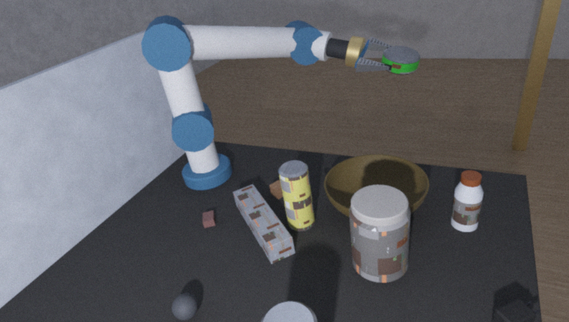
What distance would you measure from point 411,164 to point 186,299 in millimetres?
489

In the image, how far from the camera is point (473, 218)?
0.623 meters

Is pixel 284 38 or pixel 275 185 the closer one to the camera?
pixel 275 185

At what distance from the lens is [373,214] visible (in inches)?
20.30

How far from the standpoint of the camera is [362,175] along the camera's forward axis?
0.787 meters

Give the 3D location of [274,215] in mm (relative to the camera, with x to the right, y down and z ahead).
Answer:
(-18, 104, 687)

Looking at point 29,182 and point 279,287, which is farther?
point 29,182

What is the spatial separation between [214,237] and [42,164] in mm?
354

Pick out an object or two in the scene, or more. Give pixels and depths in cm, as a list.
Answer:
- block (209, 219): 74.7 cm
- bottle (467, 202): 60.6 cm
- can (401, 59): 83.5 cm

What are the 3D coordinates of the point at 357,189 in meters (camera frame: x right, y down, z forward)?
(0.155, 0.060, 0.774)

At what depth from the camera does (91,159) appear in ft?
2.550

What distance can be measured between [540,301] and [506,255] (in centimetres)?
95.6

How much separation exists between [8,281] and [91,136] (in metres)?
0.310

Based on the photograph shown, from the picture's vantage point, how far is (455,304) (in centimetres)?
52.7

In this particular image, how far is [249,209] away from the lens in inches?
28.15

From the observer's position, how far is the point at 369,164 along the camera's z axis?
788mm

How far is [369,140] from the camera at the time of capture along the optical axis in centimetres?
238.7

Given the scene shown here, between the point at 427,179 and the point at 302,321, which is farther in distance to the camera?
the point at 427,179
